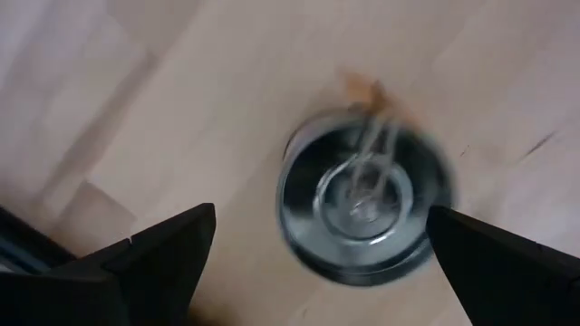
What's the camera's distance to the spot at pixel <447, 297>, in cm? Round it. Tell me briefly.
Maybe 24 cm.
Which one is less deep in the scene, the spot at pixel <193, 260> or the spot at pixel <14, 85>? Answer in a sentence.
That would be the spot at pixel <193, 260>.
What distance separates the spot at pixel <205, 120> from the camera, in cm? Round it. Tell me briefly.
21 cm.
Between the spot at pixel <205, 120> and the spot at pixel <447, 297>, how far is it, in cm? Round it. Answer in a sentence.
The distance is about 24 cm.
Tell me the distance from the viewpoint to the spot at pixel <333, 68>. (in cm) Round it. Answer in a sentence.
I'd say 20 cm.
